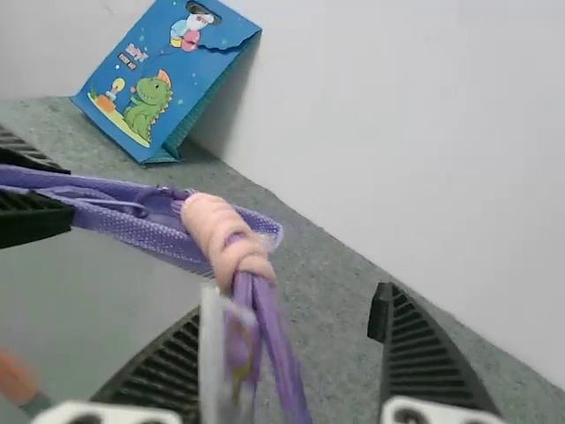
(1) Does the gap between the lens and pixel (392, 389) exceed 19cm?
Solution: No.
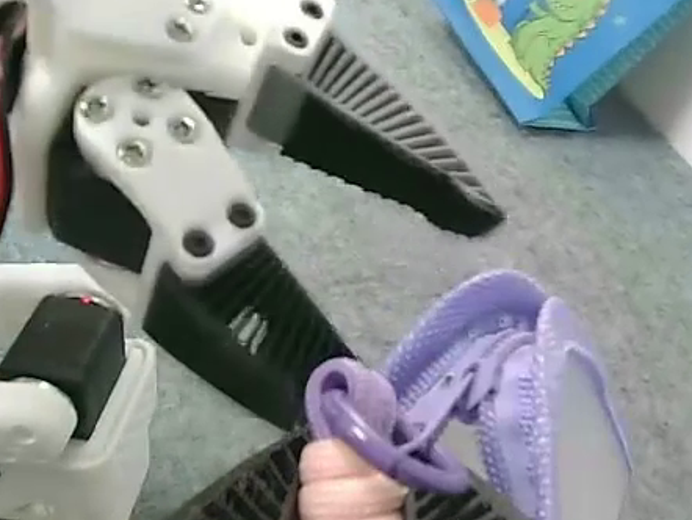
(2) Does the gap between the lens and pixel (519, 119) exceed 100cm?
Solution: No.
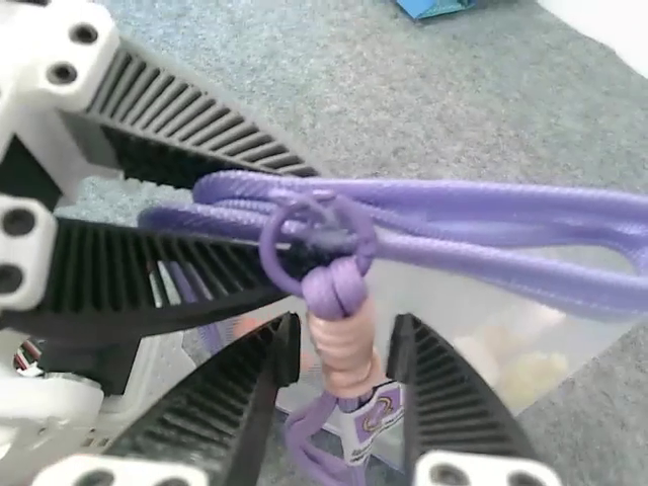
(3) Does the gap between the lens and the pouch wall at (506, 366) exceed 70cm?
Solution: No.
